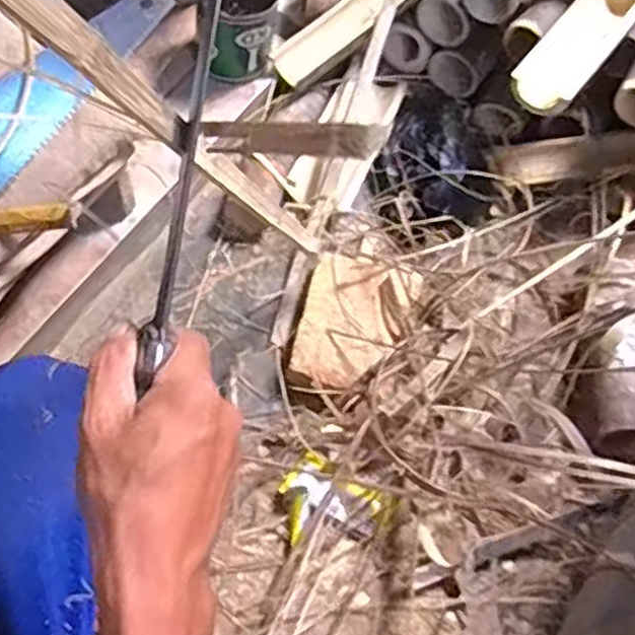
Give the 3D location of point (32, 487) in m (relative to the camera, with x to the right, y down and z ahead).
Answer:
(-0.199, 0.119, 0.534)

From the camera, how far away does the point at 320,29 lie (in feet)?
3.136

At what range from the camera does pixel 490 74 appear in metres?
0.993

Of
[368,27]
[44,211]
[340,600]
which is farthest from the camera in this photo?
[368,27]

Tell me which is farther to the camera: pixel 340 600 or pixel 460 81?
pixel 460 81

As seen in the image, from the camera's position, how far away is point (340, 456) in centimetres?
78.6

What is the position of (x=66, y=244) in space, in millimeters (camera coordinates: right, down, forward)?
(-280, -81, 835)

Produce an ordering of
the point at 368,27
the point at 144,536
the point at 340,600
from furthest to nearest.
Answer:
the point at 368,27
the point at 340,600
the point at 144,536

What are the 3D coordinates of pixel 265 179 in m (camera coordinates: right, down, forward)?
(-0.062, -0.162, 0.890)

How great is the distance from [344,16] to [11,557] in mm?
735

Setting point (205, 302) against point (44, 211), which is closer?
point (44, 211)

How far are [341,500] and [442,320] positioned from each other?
0.745 ft

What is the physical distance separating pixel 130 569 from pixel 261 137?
0.204 m

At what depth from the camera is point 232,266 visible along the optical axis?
90.0 centimetres

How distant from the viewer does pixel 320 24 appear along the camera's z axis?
0.956 m

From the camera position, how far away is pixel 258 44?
91.0 cm

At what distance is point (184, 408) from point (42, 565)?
0.246m

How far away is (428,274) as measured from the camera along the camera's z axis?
0.901 meters

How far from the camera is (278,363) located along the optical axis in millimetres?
850

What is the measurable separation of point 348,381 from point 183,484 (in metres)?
0.485

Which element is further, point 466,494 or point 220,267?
point 220,267

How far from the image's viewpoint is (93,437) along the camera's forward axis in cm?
35.4

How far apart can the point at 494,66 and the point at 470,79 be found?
0.034 meters
